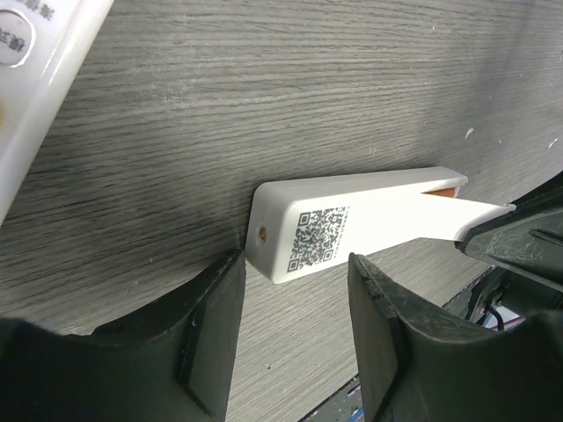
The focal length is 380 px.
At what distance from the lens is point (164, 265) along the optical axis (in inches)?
5.22

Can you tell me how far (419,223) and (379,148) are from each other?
46mm

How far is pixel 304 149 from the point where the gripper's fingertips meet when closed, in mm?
44

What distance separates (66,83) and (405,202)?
0.151 metres

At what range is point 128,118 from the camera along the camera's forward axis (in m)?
0.104

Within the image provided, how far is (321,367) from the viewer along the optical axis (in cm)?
25.0

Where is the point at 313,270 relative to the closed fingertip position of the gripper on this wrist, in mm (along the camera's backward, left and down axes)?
(-6, -8, 5)

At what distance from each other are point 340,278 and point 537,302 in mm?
382

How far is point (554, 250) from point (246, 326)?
169mm

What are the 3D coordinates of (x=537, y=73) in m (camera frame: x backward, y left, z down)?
(-0.286, -0.202, -0.108)

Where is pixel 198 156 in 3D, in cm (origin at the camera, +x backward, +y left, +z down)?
(-12.3, 2.6, -1.8)

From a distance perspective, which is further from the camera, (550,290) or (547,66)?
(550,290)

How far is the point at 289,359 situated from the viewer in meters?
0.218

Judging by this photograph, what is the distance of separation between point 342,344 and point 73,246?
0.196 metres

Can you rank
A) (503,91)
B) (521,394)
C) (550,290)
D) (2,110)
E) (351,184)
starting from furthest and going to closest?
(550,290) → (503,91) → (351,184) → (2,110) → (521,394)

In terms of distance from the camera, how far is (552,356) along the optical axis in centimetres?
3.3

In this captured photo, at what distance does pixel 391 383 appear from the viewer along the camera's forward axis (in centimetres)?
7.6

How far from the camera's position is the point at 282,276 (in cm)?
14.3

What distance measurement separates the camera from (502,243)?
0.198 metres

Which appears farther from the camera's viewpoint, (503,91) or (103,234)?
(503,91)

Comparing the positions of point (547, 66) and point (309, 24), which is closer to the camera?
point (309, 24)

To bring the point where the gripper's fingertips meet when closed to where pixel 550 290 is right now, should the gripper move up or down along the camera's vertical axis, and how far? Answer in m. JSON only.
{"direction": "down", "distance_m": 0.080}

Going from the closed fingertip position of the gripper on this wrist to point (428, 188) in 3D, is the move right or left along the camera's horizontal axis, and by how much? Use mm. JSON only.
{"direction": "right", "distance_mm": 73}

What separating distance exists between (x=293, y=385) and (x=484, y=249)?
13.9 cm

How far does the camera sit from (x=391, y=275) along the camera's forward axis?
0.264 m

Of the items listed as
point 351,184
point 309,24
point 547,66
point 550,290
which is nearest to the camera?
point 309,24

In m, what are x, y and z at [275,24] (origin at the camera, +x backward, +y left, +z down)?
(-0.121, 0.002, -0.059)
